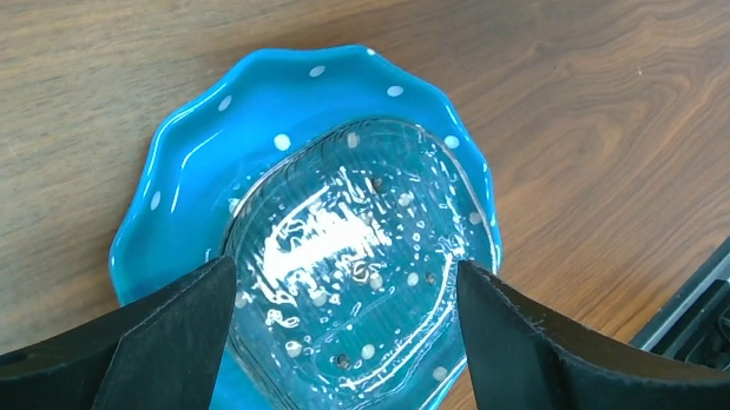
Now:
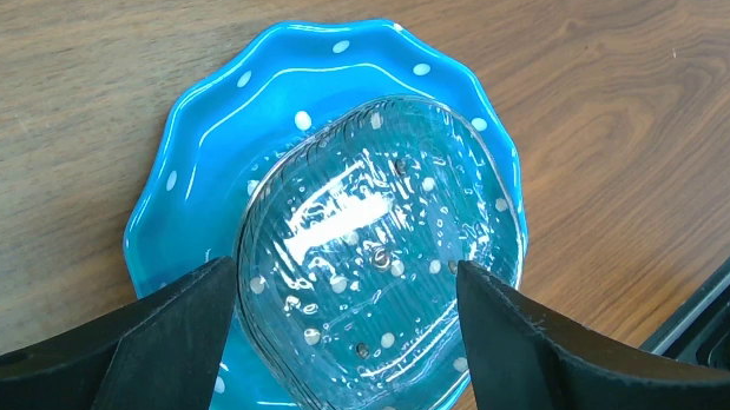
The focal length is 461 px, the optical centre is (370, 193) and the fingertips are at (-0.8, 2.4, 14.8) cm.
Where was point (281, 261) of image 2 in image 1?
[263, 276]
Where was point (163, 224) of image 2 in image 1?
[148, 241]
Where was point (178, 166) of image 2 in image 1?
[162, 187]
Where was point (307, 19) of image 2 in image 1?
[284, 45]
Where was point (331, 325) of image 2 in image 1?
[313, 338]
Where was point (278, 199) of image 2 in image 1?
[259, 216]
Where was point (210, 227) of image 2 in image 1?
[193, 244]
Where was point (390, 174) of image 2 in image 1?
[367, 191]
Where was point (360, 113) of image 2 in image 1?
[336, 133]
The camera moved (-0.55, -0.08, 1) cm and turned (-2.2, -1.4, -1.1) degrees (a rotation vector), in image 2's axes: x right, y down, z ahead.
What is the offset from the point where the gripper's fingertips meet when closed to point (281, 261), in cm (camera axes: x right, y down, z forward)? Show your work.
In image 1: (263, 276)
Lens distortion: small
Corrected for the turn = (263, 276) rotated by (2.2, 1.4, 1.1) degrees = (274, 256)
Shift in x = 274 − 281 = -7 px, too small to triangulate
Depth ≈ 16.2 cm
Right of the camera = (x − centre x) × depth ÷ focal length = (281 − 370) × 16.2 ÷ 461 = -3.1 cm
Down from the camera = (y − centre y) × depth ÷ focal length = (261 − 193) × 16.2 ÷ 461 = 2.4 cm
From the fingertips = (right, down, depth) − fingertips = (-3.1, 2.4, 16.2) − (-0.8, 2.4, 14.8) = (-2.3, 0.0, 1.4) cm
Would closing now pinch that exact spot? maybe
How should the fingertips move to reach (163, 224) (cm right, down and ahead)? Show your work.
In image 1: (148, 241)
Lens distortion: small
Corrected for the turn = (148, 241) rotated by (2.2, 1.4, 1.1) degrees = (162, 219)
Shift in y = 219 − 224 = -5 px, too small to triangulate
Depth ≈ 16.9 cm
Right of the camera = (x − centre x) × depth ÷ focal length = (163 − 370) × 16.9 ÷ 461 = -7.6 cm
Down from the camera = (y − centre y) × depth ÷ focal length = (224 − 193) × 16.9 ÷ 461 = 1.1 cm
From the fingertips = (right, down, depth) − fingertips = (-7.6, 1.1, 16.9) − (-0.8, 2.4, 14.8) = (-6.8, -1.3, 2.1) cm
Would closing now pinch that exact spot? no
